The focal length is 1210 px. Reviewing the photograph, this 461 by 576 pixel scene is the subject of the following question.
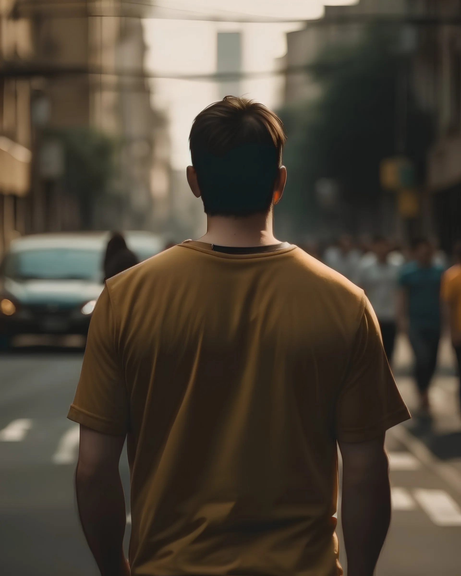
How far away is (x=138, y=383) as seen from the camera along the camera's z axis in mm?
2188

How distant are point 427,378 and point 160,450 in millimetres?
10382

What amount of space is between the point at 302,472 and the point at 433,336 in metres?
10.4

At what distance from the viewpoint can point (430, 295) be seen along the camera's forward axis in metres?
12.4

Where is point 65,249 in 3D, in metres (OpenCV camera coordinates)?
(-2.67, -0.63, 19.61)

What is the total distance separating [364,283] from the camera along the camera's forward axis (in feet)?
49.3

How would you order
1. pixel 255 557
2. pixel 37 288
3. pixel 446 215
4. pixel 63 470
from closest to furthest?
pixel 255 557 < pixel 63 470 < pixel 37 288 < pixel 446 215

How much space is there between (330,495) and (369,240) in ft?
75.6

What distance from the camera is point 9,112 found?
43656 mm

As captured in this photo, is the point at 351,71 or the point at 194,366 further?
the point at 351,71

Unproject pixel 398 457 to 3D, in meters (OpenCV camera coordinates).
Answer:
(1.25, 1.26, 8.98)

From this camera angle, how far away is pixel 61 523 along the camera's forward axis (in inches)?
258

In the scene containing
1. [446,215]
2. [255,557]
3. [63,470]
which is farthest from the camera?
[446,215]

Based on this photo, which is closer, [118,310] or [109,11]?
[118,310]

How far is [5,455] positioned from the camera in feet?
29.3

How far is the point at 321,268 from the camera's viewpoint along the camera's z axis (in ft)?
7.35

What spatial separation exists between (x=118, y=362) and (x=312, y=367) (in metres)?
0.35

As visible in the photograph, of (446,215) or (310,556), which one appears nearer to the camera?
(310,556)

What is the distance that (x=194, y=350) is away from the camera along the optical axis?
7.04 ft

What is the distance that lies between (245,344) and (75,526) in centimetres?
459

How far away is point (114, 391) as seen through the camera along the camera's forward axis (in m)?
2.22

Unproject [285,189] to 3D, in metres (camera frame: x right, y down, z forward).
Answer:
(2.63, -4.70, 57.66)

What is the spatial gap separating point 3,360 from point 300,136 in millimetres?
31533
